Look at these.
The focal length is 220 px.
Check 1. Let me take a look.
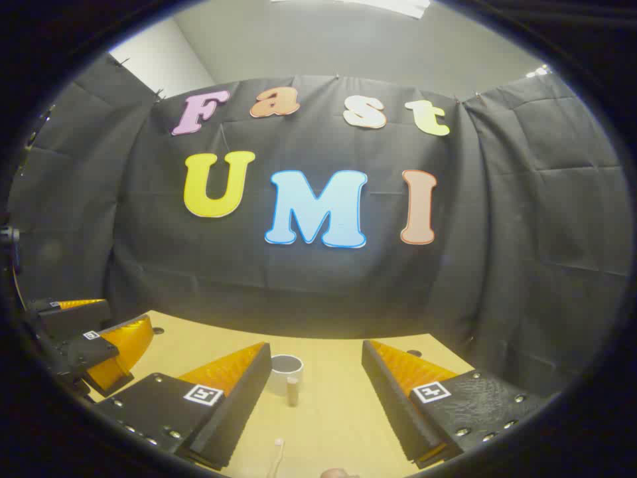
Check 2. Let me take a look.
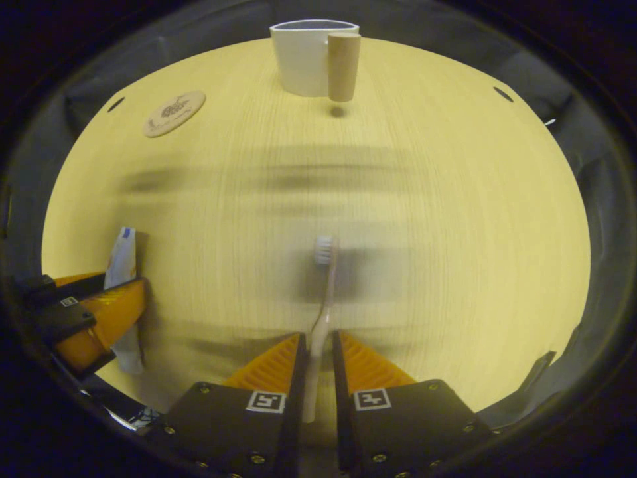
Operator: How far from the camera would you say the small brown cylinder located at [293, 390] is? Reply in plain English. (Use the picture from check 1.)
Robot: I'd estimate 29.1 cm.
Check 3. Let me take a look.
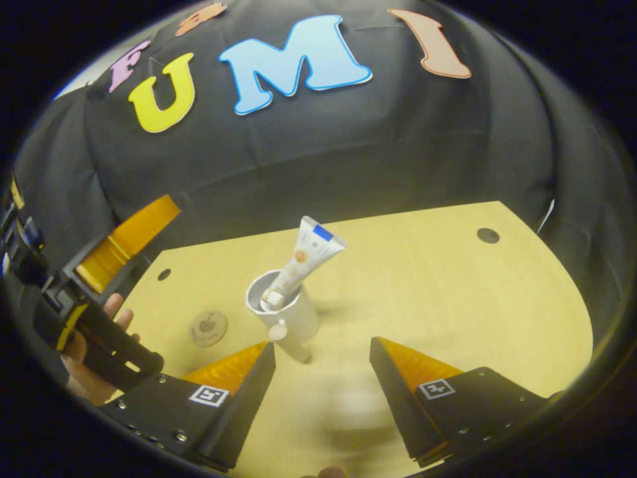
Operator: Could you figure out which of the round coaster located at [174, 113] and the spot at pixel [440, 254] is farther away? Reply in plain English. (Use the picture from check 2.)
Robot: Probably the round coaster located at [174, 113].
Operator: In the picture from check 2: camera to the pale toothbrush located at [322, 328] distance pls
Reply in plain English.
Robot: That's 13.6 cm.
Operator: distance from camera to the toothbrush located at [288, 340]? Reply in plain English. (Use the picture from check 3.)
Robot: Its depth is about 19.7 cm.
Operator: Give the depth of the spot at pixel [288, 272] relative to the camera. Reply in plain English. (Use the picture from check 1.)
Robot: Estimated at 74.0 cm.
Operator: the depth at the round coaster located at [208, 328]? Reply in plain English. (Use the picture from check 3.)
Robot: 32.4 cm.
